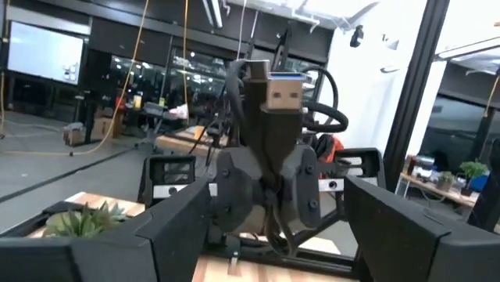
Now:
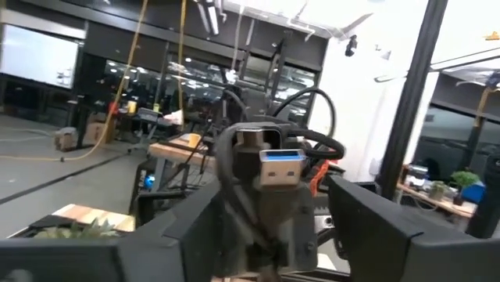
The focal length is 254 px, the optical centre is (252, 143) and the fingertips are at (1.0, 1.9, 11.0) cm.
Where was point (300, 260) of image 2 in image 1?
[303, 215]
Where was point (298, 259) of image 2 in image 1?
[302, 215]
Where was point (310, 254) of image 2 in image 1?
[313, 211]
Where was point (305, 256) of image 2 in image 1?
[308, 212]
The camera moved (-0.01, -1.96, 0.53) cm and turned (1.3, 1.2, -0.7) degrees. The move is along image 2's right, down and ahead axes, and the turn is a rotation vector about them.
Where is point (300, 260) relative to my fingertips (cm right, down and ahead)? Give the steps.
Match in image 1: (303, 215)
Lens distortion: small
Corrected for the turn = (303, 215) rotated by (-1.3, -1.2, 0.7) degrees = (297, 222)
Shift in y = 222 - 260 = -38 px
Pixels from centre = 222 - 143 = 79 px
Depth = (focal length * move down - pixels from centre * move ahead) / shift = (254 * (-1.96) - 79 * 0.53) / (-38) = (-497.84 - 41.87) / (-38) = -539.71 / (-38) = 14.2 cm
Right of the camera = (x - centre x) * depth / focal length = (300 - 252) * 14.2 / 254 = 2.7 cm
Down from the camera = (y - centre y) * depth / focal length = (260 - 143) * 14.2 / 254 = 6.5 cm
From the fingertips = (right, down, depth) - fingertips = (2.7, 6.5, 14.2) - (1.0, 1.9, 11.0) = (1.7, 4.6, 3.2) cm
If I closed now, would that point be between the fingertips? no
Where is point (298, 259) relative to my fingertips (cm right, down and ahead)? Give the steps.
Match in image 1: (302, 215)
Lens distortion: small
Corrected for the turn = (302, 215) rotated by (-1.3, -1.2, 0.7) degrees = (296, 222)
Shift in y = 222 - 259 = -37 px
Pixels from centre = 222 - 143 = 79 px
Depth = (focal length * move down - pixels from centre * move ahead) / shift = (254 * (-1.96) - 79 * 0.53) / (-37) = (-497.84 - 41.87) / (-37) = -539.71 / (-37) = 14.6 cm
Right of the camera = (x - centre x) * depth / focal length = (298 - 252) * 14.6 / 254 = 2.6 cm
Down from the camera = (y - centre y) * depth / focal length = (259 - 143) * 14.6 / 254 = 6.7 cm
From the fingertips = (right, down, depth) - fingertips = (2.6, 6.7, 14.6) - (1.0, 1.9, 11.0) = (1.6, 4.8, 3.6) cm
If I closed now, would that point be between the fingertips? no
